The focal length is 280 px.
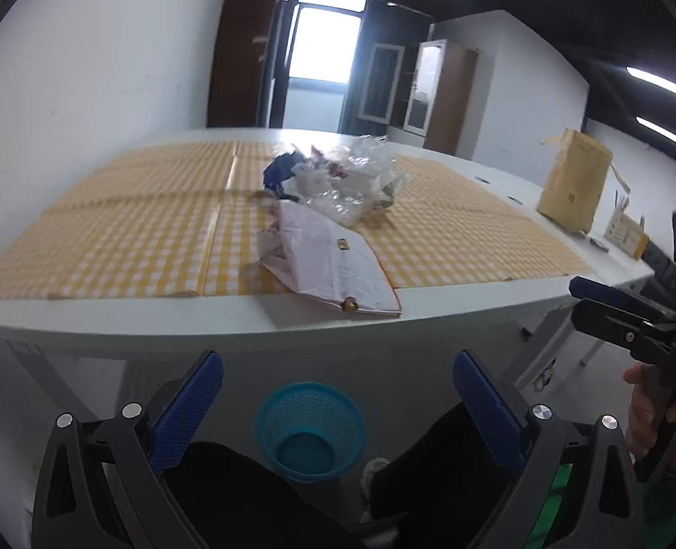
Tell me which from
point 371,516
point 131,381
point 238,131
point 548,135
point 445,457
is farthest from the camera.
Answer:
point 548,135

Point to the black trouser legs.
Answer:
[242,500]

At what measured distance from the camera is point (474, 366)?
9.6 cm

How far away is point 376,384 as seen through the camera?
3.303ft

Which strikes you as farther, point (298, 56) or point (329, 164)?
point (298, 56)

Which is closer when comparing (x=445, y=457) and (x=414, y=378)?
(x=445, y=457)

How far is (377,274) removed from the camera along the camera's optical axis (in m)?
0.281

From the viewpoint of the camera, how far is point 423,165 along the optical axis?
929 millimetres

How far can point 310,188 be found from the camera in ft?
1.260

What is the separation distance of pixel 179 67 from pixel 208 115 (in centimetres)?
99.7

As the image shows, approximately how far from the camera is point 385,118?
118.69 inches

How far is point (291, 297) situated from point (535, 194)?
1.397m

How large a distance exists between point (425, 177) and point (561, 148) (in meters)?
0.513

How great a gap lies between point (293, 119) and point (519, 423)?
3878mm

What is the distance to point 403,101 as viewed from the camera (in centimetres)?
270.3

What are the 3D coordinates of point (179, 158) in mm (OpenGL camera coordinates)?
(-404, 297, -597)

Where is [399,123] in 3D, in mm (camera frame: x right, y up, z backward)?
(692, 1698, -2811)

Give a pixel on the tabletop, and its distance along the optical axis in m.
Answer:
[150, 325], 0.189 m

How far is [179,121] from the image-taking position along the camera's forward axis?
1310 mm
